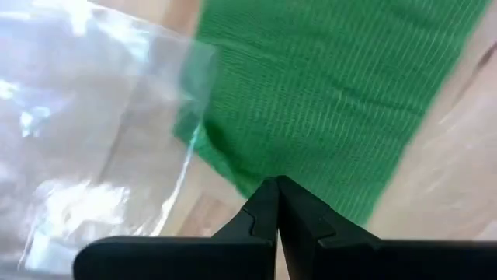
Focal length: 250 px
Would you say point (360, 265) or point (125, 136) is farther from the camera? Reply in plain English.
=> Point (125, 136) is more distant.
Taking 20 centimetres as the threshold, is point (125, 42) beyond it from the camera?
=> no
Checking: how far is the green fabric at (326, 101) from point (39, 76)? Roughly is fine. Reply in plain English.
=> Approximately 13 centimetres.
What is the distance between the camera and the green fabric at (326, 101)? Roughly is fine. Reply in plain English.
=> Approximately 11 centimetres.
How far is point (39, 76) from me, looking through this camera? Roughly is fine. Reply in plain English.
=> About 11 centimetres from the camera.
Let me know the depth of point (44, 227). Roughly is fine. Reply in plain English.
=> That's 14 centimetres.
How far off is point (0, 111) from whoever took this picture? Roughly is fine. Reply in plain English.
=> The depth is 12 centimetres.
